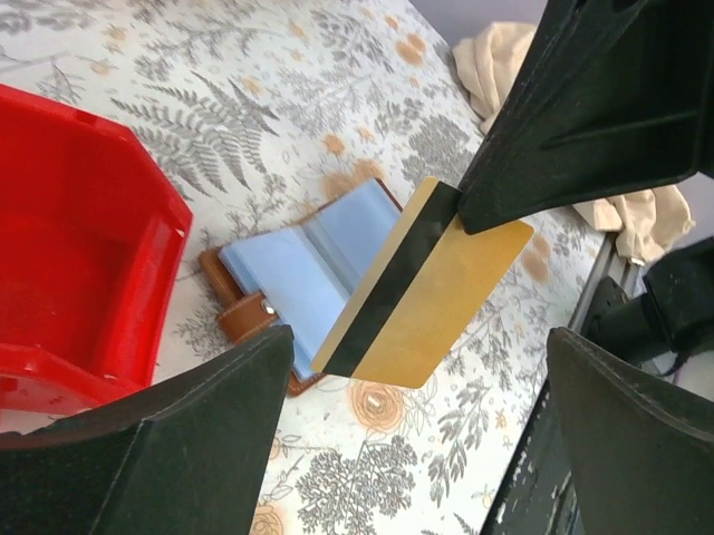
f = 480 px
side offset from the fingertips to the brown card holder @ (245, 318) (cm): 10 to the left
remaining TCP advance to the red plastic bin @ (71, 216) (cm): 10
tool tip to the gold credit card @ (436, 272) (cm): 3
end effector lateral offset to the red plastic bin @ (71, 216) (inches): 7 to the left
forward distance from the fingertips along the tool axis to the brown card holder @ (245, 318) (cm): 7
